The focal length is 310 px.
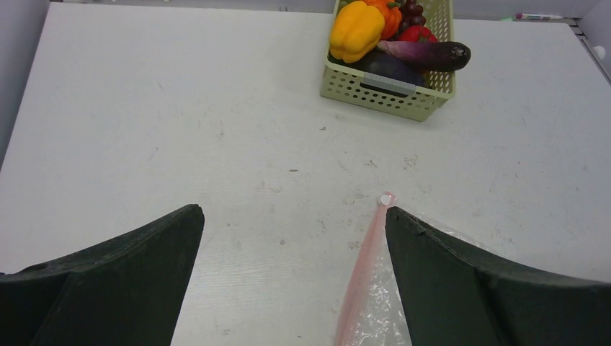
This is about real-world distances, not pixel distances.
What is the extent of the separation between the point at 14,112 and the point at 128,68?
17.2 cm

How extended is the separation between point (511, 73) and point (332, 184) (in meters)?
0.475

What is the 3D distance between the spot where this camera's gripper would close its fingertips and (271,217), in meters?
0.290

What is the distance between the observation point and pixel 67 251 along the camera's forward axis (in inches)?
14.95

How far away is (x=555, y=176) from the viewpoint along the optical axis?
0.535 meters

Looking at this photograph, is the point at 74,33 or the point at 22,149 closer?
the point at 22,149

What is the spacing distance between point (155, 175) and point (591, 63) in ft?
3.013

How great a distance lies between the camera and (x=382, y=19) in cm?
46.8

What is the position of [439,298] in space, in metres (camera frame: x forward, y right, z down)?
(0.089, 0.039, 0.035)

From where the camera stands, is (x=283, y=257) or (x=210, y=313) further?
(x=283, y=257)

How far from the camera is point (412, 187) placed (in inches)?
19.15

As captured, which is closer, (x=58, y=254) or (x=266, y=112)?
(x=58, y=254)

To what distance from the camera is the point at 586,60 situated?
0.686 m

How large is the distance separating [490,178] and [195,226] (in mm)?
518

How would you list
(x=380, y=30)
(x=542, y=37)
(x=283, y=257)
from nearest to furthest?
1. (x=283, y=257)
2. (x=380, y=30)
3. (x=542, y=37)

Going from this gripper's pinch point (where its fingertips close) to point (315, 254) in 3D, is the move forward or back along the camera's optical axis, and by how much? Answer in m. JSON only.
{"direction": "forward", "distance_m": 0.272}

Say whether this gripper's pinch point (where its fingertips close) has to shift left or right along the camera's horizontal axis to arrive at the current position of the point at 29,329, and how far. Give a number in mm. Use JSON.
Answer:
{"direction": "left", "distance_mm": 47}

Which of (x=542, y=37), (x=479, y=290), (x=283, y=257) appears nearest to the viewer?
(x=479, y=290)

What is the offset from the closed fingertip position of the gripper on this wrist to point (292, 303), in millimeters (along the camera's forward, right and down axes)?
(241, -9, 141)

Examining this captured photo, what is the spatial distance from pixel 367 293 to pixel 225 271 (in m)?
0.186

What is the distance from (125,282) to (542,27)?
953 millimetres

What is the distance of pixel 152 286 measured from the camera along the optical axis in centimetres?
10.1

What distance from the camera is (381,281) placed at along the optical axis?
0.417 m

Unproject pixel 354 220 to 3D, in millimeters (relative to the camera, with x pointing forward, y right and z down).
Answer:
(449, 73, 63)

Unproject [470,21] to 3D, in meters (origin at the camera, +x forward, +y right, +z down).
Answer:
(0.689, 0.372, -0.346)

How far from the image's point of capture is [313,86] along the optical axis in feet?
1.788

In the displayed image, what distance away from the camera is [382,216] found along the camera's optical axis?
0.458 meters
